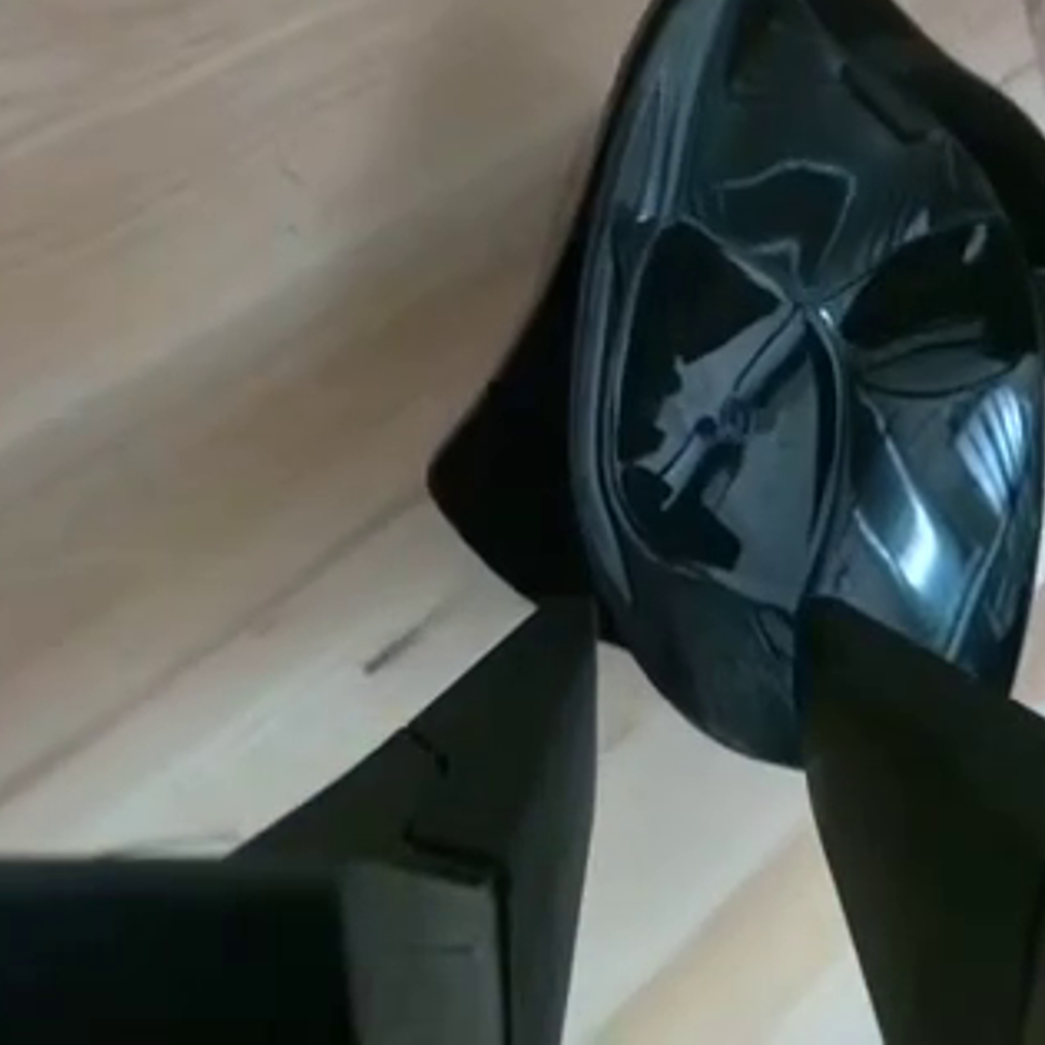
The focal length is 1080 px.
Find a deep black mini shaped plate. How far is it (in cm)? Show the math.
Position in the image: (744, 446)
Endpoints: (666, 693), (959, 69)
Apparent size = sqrt((959 - 666)**2 + (693 - 69)**2) = 689 px
True size ~ 8.2 cm
Distance = focal length * true size / apparent size = 1080 * 8.2 / 689 = 12.9 cm
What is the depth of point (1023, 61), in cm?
19.9
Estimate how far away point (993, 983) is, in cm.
6.5
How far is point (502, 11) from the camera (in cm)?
14.3
